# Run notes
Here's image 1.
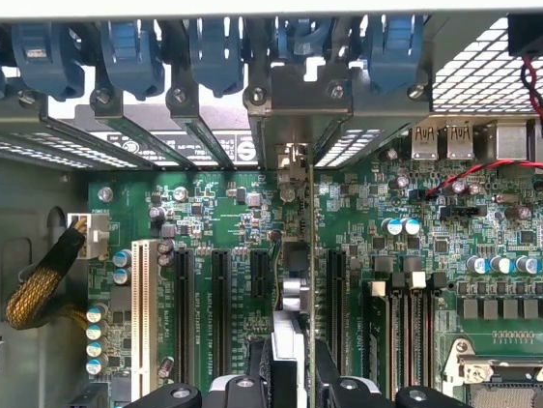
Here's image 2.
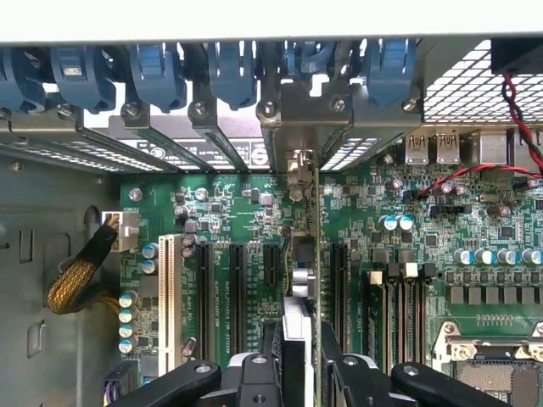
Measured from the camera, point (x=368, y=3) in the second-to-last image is 0.058 m away.
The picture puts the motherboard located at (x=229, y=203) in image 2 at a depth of 0.209 m.
